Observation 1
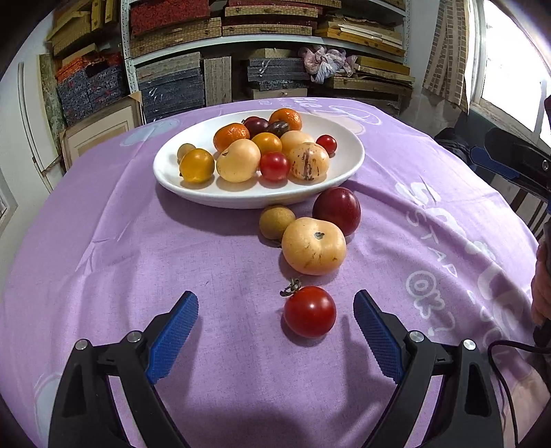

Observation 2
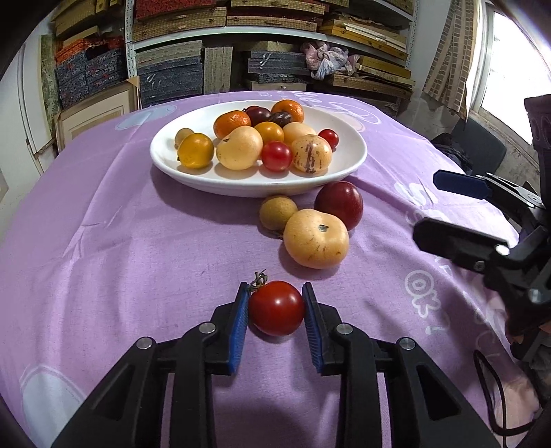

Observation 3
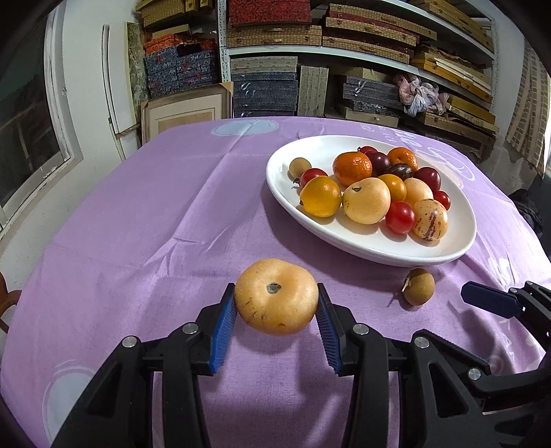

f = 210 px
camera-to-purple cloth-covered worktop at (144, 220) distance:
8.5 in.
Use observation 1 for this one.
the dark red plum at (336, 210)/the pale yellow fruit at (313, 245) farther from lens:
The dark red plum.
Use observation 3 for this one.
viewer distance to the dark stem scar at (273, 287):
4.1 in.
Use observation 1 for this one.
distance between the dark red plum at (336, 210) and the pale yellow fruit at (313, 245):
1.6 in.
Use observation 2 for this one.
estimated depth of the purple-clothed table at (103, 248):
5.6 in.
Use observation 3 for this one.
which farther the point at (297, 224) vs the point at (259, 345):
The point at (297, 224).
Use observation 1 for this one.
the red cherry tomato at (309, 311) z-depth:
4.3 in.
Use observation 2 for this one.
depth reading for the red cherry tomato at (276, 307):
3.9 in.
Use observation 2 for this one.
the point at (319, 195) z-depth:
6.4 in.
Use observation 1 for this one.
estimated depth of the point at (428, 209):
8.1 in.
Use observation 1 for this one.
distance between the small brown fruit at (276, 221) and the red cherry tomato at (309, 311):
2.9 in.
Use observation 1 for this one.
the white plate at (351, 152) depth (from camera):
9.2 in.
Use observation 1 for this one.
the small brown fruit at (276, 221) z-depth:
6.2 in.
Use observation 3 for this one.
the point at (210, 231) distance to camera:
7.9 in.
